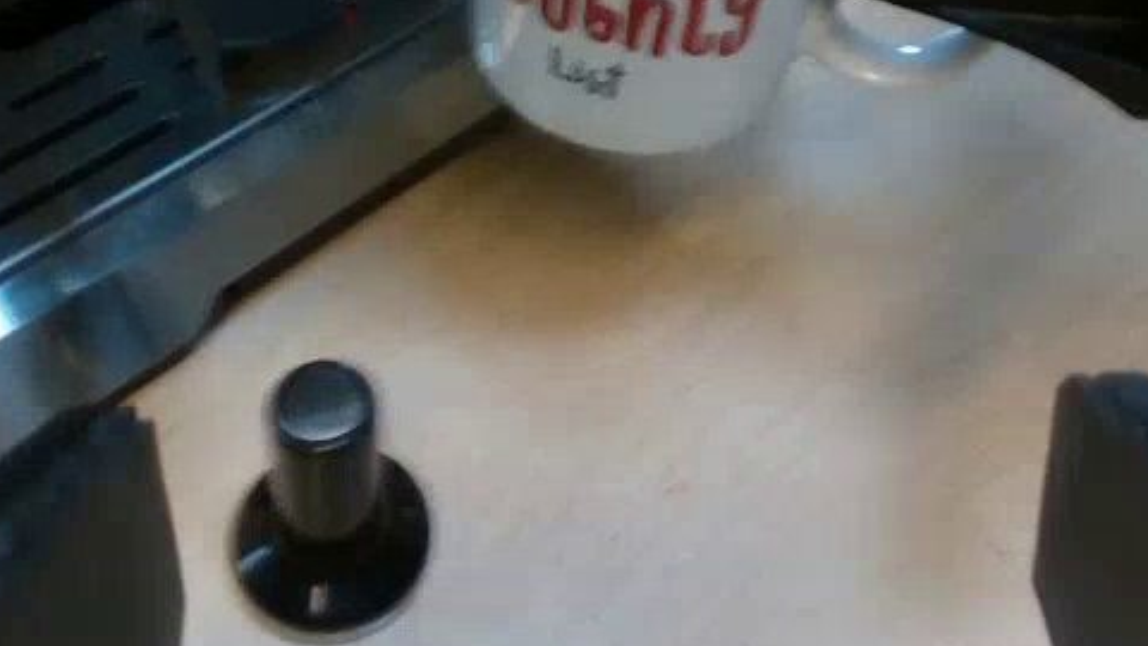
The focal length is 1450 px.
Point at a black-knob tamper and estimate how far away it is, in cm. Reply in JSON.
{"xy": [333, 532], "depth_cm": 34.3}
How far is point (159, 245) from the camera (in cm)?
36.5
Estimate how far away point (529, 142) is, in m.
0.467
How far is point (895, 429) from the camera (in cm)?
40.7
